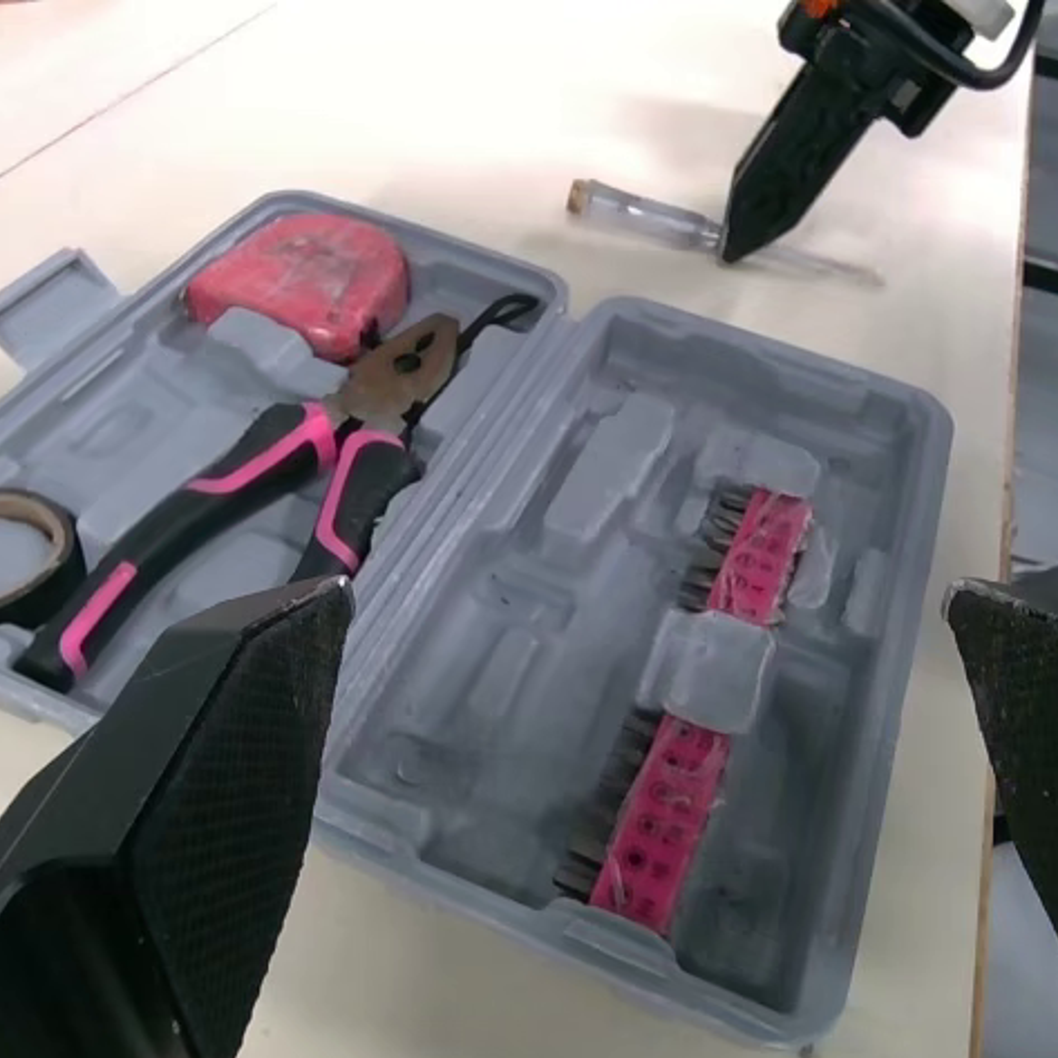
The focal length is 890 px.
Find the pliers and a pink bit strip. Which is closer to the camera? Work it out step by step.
Pliers: at (352, 430), depth ≈ 25.5 cm
Pink bit strip: at (74, 638), depth ≈ 19.7 cm
Depths: 19.7 < 25.5
Closer to the camera: pink bit strip
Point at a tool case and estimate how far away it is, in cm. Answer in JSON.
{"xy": [522, 625], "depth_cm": 22.4}
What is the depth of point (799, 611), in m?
0.229
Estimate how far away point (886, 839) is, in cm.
20.4
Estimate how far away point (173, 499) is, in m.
0.227
